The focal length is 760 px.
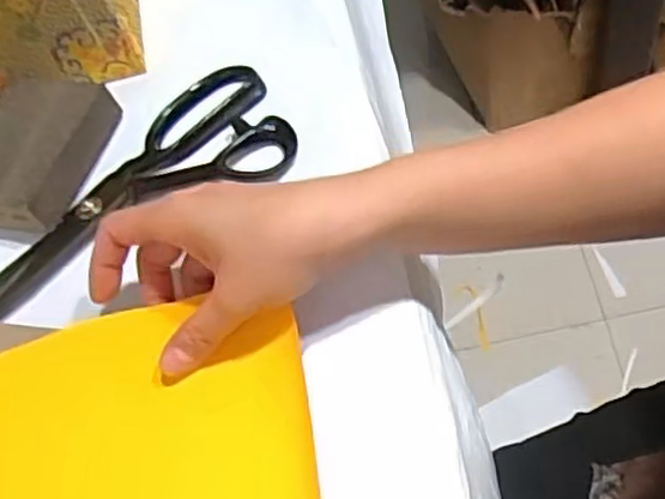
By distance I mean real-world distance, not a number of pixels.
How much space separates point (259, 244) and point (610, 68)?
1.166m

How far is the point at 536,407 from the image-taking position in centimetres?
113.0

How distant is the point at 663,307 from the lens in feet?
3.674

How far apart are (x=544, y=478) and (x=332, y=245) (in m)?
0.255

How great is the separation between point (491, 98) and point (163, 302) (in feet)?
3.369

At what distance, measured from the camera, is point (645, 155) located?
372mm

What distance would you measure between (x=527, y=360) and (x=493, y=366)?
2.19 inches

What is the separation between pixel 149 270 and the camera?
431 millimetres

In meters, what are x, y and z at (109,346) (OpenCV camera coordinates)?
(-0.113, 0.052, 0.422)

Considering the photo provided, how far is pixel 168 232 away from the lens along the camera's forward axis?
39.0 cm

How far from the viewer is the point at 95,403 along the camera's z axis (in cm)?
41.2

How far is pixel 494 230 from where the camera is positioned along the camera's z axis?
1.262 feet

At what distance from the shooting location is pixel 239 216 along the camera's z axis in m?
0.371

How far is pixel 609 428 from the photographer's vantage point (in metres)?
0.513

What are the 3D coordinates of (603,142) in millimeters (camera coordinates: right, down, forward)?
(137, -54, 374)

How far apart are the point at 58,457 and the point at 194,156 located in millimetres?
198

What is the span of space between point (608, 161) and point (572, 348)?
2.707 ft

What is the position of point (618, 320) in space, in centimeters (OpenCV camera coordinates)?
(44.6, 11.1, 113.1)
